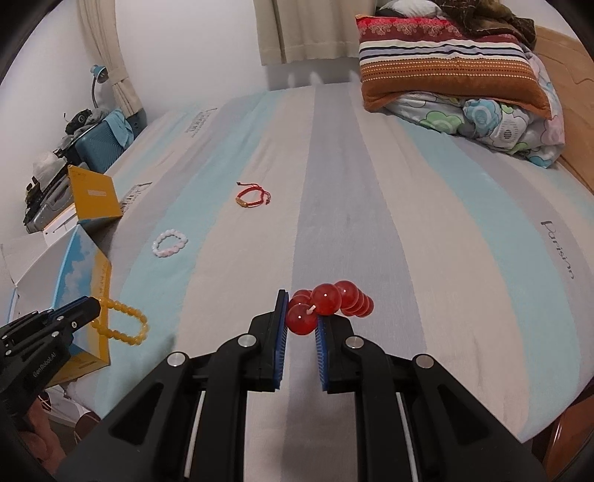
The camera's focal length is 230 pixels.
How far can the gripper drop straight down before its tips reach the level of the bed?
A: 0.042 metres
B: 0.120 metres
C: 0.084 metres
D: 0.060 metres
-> B
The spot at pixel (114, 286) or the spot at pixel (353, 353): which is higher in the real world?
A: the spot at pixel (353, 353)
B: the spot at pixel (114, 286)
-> A
